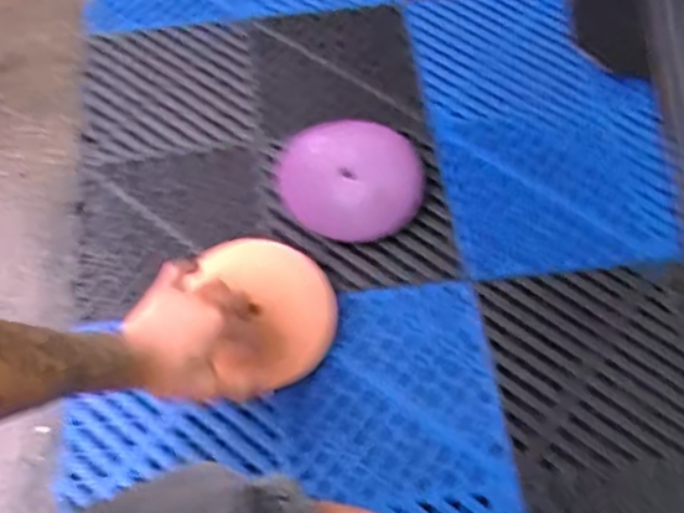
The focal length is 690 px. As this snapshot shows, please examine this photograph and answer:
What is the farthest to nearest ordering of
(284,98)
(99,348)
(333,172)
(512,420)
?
(284,98), (333,172), (512,420), (99,348)

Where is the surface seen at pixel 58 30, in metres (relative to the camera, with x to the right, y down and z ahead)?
(-0.373, -0.298, 0.912)

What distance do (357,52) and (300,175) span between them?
0.22 meters

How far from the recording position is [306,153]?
72.4 cm

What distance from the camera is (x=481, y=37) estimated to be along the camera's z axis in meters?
0.87

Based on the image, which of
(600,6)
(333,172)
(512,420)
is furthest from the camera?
(600,6)

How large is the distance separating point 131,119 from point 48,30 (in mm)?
238

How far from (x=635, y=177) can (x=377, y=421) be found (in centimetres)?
39.5

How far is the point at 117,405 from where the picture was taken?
25.14 inches

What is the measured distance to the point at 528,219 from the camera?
0.73 metres

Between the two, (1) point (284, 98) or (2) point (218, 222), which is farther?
(1) point (284, 98)

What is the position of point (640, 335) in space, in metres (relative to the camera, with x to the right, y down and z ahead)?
(0.290, 0.077, 0.673)

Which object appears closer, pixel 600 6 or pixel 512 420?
pixel 512 420

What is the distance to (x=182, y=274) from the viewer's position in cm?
62.6

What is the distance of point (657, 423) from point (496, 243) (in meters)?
0.23

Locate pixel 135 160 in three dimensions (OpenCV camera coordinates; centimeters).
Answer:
(-23.1, -10.8, 77.6)

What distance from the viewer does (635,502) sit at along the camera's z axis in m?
0.60

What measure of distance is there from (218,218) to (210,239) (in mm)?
25

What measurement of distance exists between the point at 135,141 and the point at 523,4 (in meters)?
0.52

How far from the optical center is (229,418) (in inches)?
25.07

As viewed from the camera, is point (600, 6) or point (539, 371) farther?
point (600, 6)

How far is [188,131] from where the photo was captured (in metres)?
0.79

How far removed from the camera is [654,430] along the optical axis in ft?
2.06
